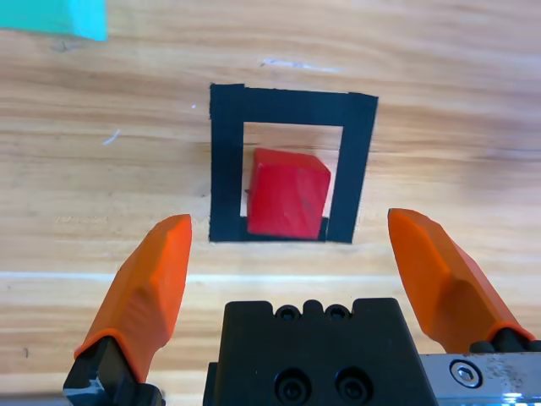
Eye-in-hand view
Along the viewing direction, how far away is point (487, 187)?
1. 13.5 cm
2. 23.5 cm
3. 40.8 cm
2

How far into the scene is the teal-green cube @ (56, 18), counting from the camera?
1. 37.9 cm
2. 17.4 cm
2

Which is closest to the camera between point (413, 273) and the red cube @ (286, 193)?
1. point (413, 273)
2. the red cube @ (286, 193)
1

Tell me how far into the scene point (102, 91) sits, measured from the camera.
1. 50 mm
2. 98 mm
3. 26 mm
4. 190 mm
4

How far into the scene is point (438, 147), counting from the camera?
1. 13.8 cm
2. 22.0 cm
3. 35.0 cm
2

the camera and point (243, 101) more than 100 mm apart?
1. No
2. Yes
2

